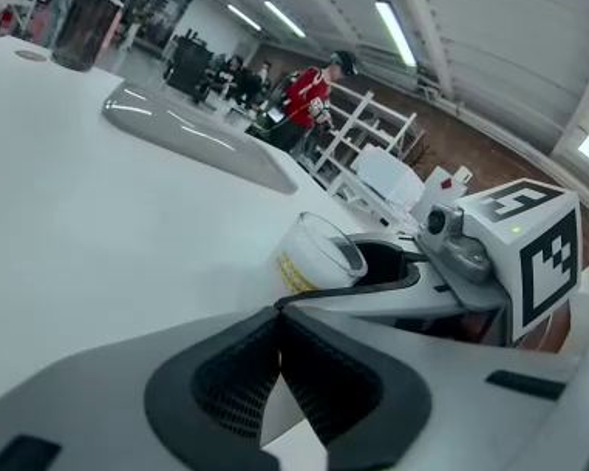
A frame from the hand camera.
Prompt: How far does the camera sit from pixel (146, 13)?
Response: 3.30 m

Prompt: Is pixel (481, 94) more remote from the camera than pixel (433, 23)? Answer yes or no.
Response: yes

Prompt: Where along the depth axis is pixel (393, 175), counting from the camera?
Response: 1.46 m

